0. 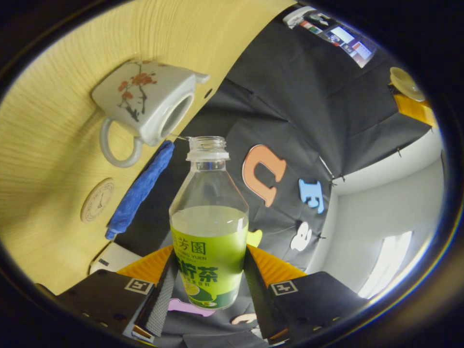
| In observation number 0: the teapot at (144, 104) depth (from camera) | 0.076 m |
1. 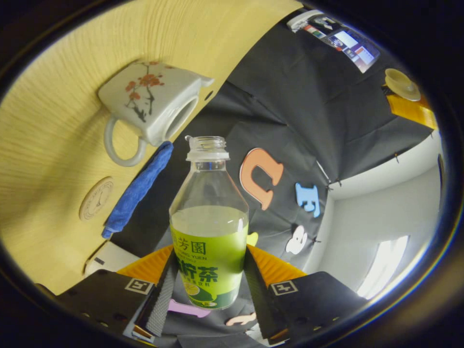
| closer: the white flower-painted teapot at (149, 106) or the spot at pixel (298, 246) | the white flower-painted teapot at (149, 106) |
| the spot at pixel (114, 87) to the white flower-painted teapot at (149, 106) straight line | 0.041 m |
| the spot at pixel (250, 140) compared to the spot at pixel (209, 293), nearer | the spot at pixel (209, 293) |
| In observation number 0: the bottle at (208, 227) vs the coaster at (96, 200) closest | the bottle |
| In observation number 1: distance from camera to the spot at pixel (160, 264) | 0.091 m |
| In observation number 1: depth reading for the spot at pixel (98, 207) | 0.209 m |
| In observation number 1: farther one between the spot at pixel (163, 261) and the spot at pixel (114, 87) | the spot at pixel (163, 261) |
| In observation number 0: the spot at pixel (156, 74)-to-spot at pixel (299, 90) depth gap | 0.762 m |
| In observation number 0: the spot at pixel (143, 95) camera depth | 0.076 m |
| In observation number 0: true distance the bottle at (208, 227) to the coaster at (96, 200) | 0.220 m |
